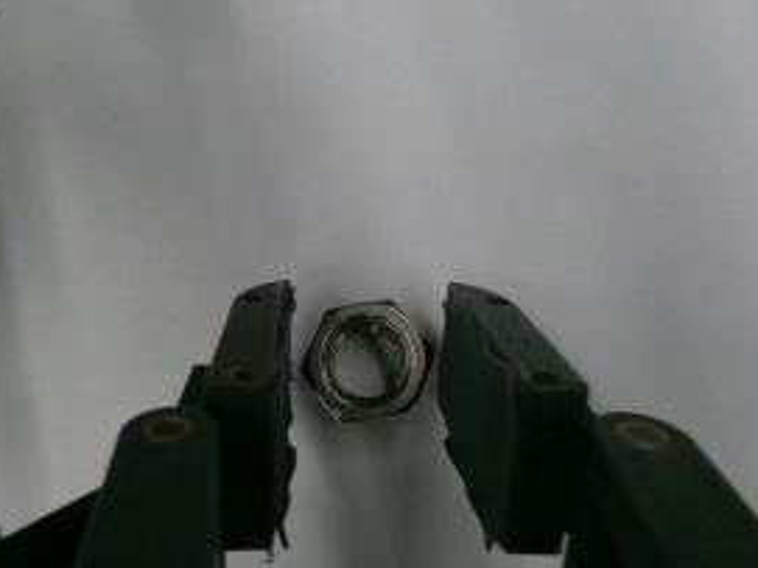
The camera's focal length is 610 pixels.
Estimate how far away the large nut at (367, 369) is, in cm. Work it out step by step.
Actual size ~ 2.0 cm
Opposite edges: (367, 303), (367, 418)
Apparent size = 418 - 303 = 115 px
Depth = focal length * actual size / apparent size = 610 * 2.0 / 115 = 10.6 cm
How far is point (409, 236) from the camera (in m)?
0.123
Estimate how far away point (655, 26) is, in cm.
12.6
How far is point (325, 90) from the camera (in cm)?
13.2
